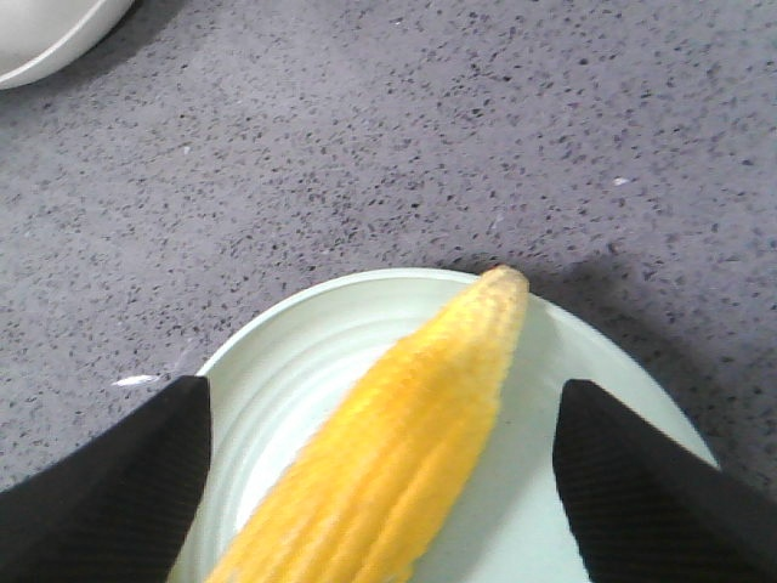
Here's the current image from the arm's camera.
range to the white bowl seen at [44, 33] from gripper tips: 29.7 cm
the cob vertical alignment error from the gripper axis, hand camera: down 4.1 cm
the white plate seen at [282, 373] separation from fingertips: 8.9 cm
